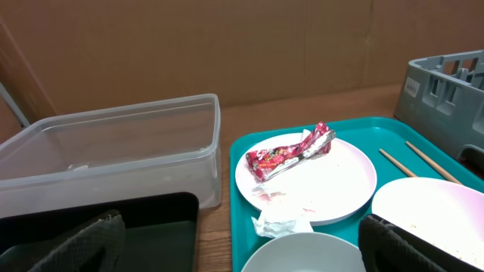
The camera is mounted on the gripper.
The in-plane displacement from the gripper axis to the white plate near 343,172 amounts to 14.2 cm right and 12.4 cm down.
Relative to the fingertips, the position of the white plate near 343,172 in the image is higher.
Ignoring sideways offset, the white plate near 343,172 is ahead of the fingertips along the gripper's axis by 21.6 cm.
